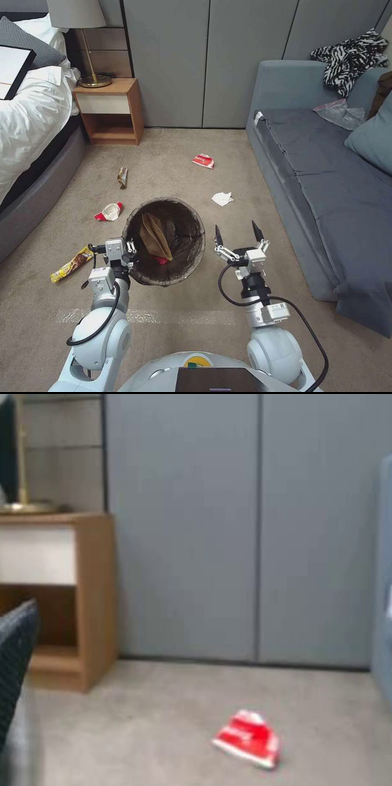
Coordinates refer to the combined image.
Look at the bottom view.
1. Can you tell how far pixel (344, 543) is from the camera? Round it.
approx. 58 inches
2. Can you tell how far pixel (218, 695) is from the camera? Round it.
approx. 54 inches
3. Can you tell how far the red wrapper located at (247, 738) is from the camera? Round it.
approx. 41 inches
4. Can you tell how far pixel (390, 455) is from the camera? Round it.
approx. 55 inches
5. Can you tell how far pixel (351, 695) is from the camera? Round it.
approx. 53 inches
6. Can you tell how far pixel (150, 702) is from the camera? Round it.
approx. 52 inches
